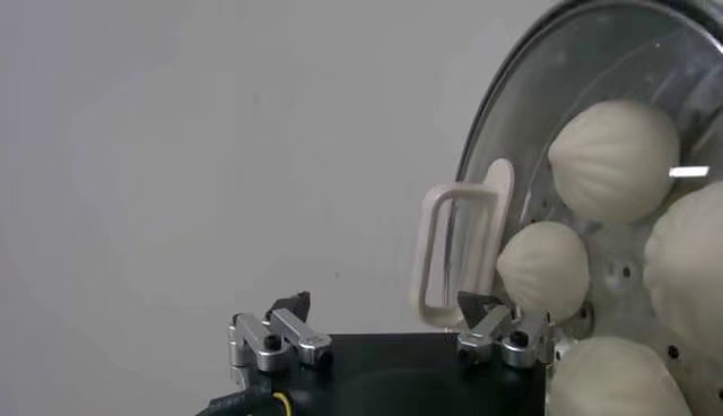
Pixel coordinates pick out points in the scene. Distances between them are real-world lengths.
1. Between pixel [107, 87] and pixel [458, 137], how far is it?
478mm
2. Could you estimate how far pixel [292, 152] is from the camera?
508mm
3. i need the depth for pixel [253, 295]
508mm
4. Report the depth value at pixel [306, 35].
506mm
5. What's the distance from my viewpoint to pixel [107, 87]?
485mm
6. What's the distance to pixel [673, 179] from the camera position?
211mm
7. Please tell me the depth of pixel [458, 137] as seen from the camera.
529mm
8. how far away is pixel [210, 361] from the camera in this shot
504mm
